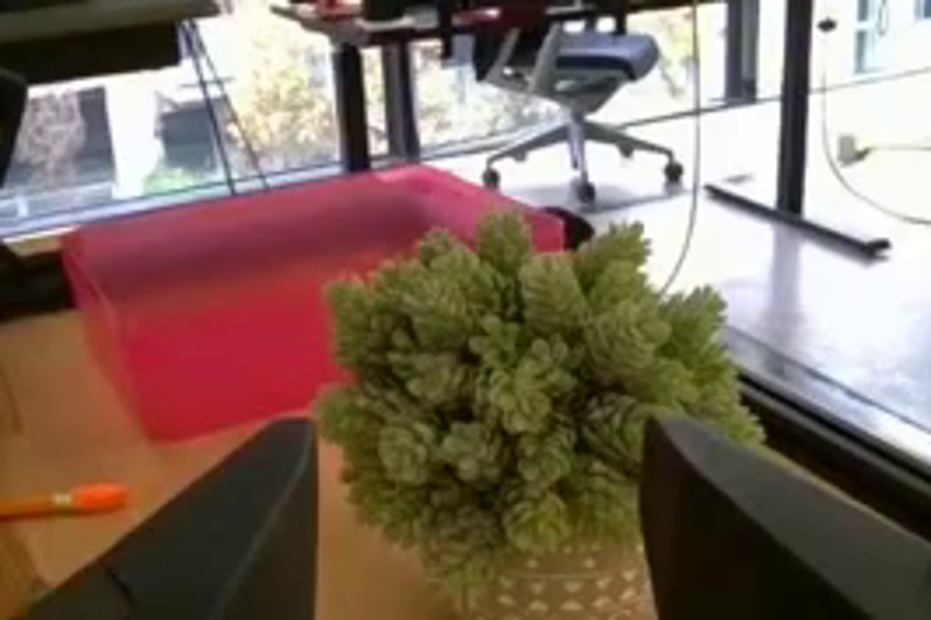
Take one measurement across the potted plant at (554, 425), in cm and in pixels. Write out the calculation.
Actual size ≈ 13.6 cm
Opposite edges: (346, 491), (737, 367)
Size in the image = √((737 - 346)² + (491 - 367)²) = 410 px
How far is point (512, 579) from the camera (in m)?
0.36
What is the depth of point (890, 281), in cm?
307.1
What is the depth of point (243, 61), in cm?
376.3
